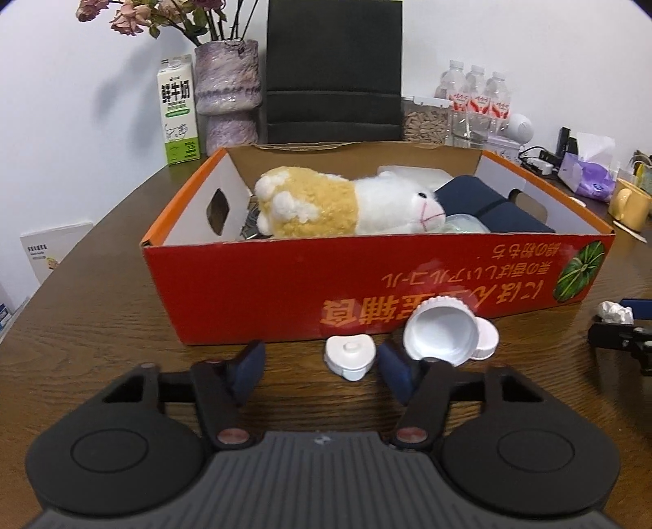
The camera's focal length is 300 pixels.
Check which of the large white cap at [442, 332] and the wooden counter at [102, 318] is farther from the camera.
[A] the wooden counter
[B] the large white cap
A

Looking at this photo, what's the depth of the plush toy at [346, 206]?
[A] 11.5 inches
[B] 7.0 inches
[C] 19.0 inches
B

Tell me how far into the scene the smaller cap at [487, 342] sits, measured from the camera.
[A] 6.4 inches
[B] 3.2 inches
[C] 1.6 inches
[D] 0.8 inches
A

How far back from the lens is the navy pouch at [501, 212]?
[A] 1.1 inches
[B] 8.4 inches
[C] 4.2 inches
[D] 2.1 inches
B

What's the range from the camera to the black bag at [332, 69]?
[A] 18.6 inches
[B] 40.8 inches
A

